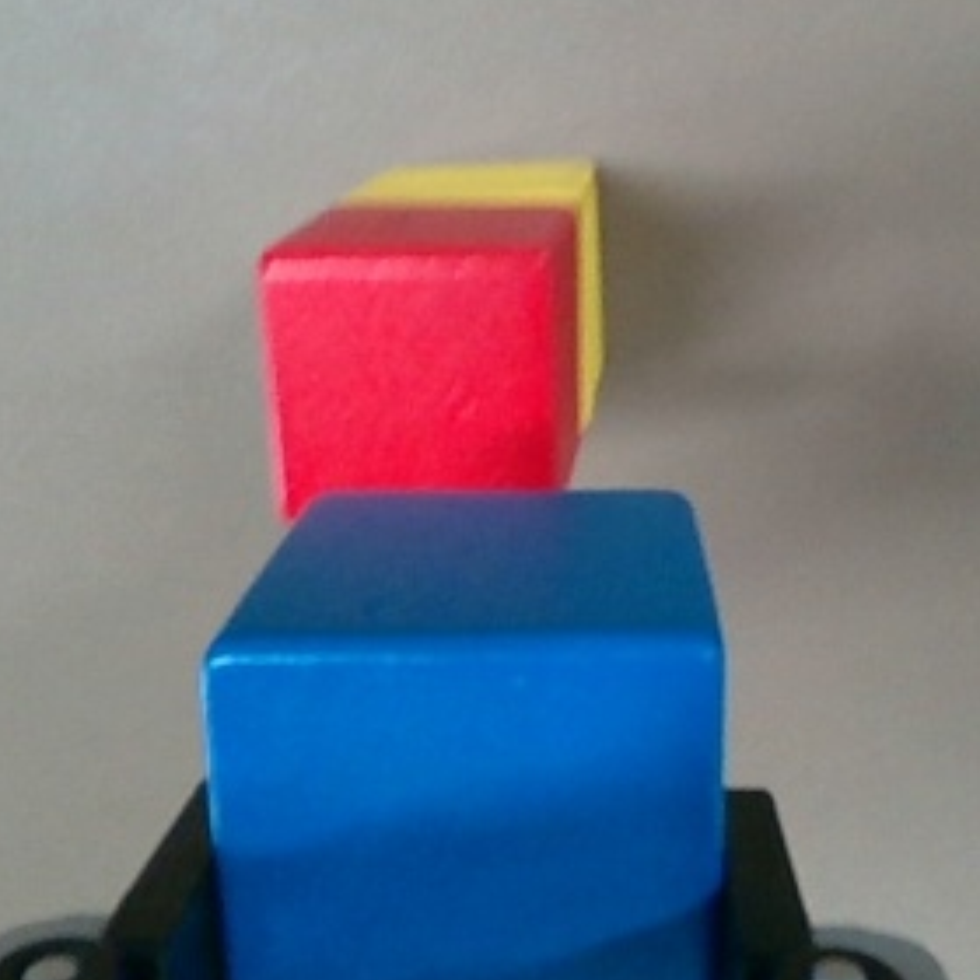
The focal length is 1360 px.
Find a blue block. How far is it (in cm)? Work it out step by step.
Position in the image: (470, 782)
Edges: (211, 789), (719, 789)
Size in the image = 719 - 211 = 508 px
True size ≈ 4.9 cm
Depth = focal length * true size / size in the image = 1360 * 4.9 / 508 = 13.1 cm
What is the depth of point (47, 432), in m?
0.34
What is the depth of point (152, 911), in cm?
12.7
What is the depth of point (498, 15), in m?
0.30
